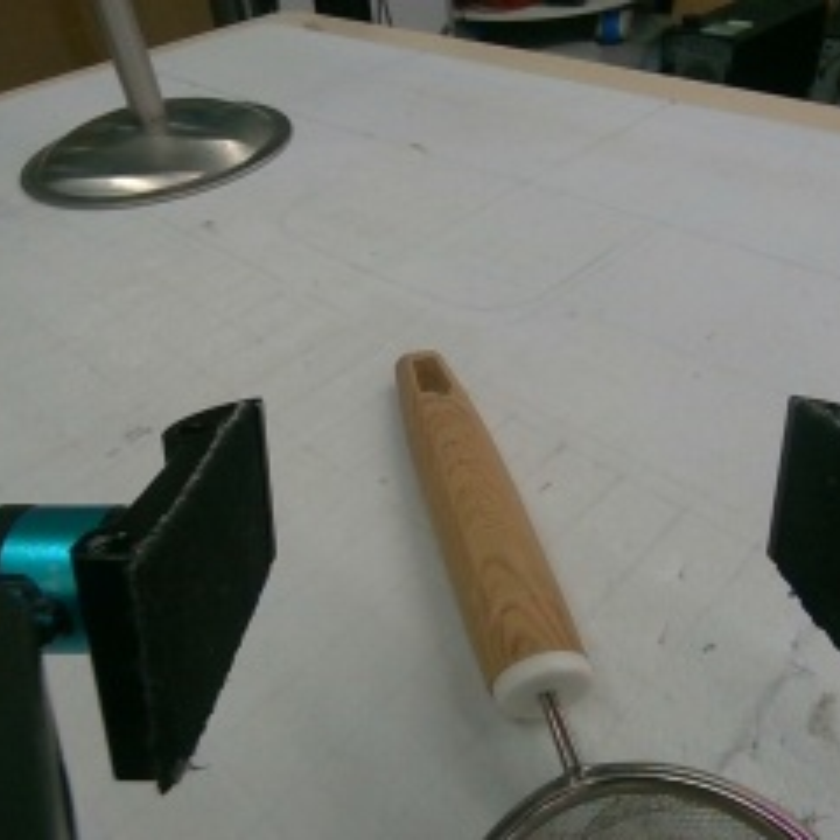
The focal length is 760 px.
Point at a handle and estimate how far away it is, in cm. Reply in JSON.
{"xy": [509, 596], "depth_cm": 15.6}
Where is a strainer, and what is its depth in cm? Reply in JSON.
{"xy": [610, 799], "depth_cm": 13.2}
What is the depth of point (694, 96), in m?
0.422
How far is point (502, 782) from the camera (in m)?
0.147
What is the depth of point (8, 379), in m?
0.267
